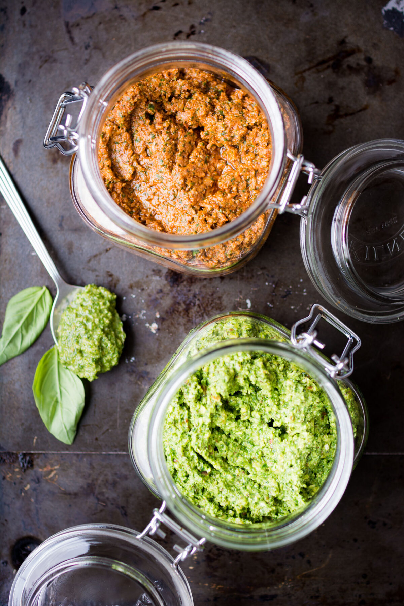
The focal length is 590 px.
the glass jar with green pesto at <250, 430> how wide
approximately 10.0 cm
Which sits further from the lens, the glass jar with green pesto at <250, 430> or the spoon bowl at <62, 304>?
the spoon bowl
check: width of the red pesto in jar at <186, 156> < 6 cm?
no
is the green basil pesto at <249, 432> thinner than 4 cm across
no
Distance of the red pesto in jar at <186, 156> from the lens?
approximately 26.7 cm
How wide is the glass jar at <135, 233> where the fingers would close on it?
approximately 11.0 cm
